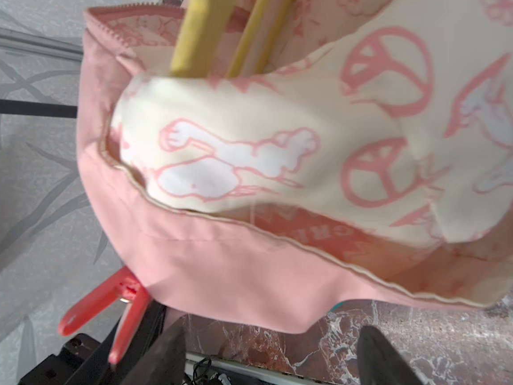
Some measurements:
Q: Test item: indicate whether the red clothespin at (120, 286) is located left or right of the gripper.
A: Left.
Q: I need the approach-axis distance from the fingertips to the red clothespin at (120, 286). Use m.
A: 0.036 meters.
